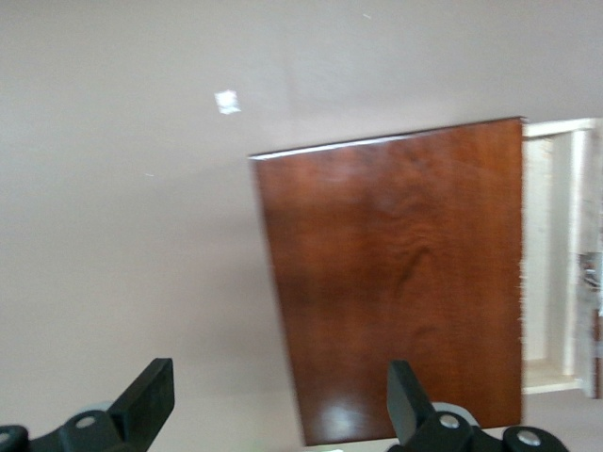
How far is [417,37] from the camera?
506mm

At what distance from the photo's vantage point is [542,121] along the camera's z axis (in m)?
0.53

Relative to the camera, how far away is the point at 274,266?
37.4cm

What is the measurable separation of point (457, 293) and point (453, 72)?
326 mm

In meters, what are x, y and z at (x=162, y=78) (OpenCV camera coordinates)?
(-0.207, -0.221, 0.529)

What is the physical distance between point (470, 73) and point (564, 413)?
0.61 meters

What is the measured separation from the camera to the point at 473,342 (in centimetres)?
38.9

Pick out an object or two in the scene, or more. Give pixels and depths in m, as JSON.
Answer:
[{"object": "box", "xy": [395, 273], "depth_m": 0.371}]

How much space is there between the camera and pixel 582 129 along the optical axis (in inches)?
14.94

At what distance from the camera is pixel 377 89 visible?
525 mm

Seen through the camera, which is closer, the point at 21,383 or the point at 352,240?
the point at 352,240

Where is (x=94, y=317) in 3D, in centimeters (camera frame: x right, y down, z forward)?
(-36.4, 15.2, 62.9)

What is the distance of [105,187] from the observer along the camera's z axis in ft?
1.88

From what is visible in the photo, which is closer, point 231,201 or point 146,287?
point 231,201

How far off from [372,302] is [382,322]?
0.085 ft

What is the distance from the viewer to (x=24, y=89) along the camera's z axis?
539 mm

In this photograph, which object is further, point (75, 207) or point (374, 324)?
point (75, 207)

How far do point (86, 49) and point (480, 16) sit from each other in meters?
0.56
